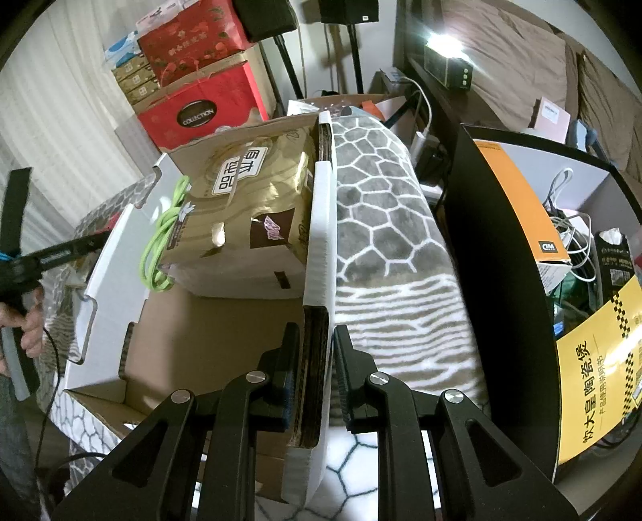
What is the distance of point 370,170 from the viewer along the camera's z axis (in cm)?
22.2

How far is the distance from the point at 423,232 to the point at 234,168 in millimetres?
146

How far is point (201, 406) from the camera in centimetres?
6.7

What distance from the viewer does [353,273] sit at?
0.558 ft

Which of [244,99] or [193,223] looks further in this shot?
[244,99]

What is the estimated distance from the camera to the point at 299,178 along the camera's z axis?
5.49 inches

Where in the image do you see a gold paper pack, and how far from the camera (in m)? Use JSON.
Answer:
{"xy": [257, 192], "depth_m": 0.134}

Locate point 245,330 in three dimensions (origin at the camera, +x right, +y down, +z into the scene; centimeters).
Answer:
(-4.7, 4.3, 15.7)

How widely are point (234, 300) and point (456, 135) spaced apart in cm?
42.2

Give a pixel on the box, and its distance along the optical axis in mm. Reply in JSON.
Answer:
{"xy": [209, 341], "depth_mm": 158}

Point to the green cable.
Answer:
[160,237]

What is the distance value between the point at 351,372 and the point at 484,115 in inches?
18.76

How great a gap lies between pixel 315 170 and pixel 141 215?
6.73 inches

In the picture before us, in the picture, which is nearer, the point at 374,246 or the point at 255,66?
the point at 374,246

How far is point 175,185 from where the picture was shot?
229 millimetres

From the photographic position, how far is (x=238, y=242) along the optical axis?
125mm

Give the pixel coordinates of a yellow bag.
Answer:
(602,380)

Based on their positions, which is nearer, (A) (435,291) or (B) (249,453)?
(B) (249,453)

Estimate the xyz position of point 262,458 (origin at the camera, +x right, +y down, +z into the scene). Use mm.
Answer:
(-32, 116, 113)

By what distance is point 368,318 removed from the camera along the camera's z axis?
0.152 m

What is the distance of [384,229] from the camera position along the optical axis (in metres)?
0.185

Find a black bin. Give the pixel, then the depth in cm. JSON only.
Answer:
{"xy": [493, 261], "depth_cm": 14.6}
